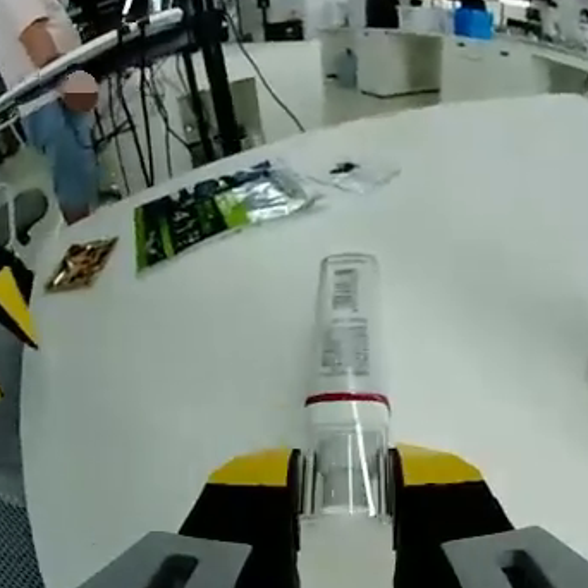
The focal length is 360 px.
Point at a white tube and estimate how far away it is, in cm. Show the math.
Position in the image: (348, 404)
Edges: (312, 384), (384, 386)
Size in pixels = √((384 − 312)² + (386 − 384)²) = 72 px
Actual size ≈ 2.4 cm
Depth = focal length × actual size ÷ size in pixels = 360 × 2.4 ÷ 72 = 12.0 cm
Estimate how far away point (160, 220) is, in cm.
28.5
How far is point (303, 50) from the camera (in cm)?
160.5
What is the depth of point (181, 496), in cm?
12.4
